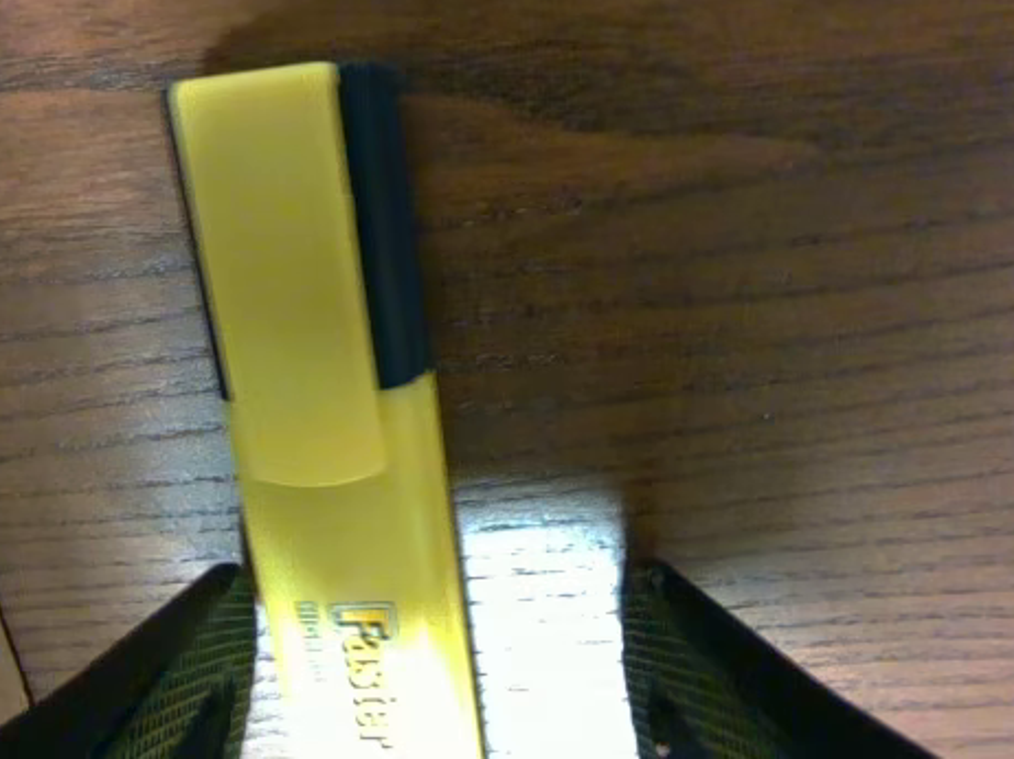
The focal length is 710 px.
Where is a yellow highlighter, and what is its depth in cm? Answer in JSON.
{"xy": [288, 132], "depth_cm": 6.8}
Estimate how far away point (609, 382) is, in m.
0.09
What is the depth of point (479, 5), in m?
0.07
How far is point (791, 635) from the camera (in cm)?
9.5
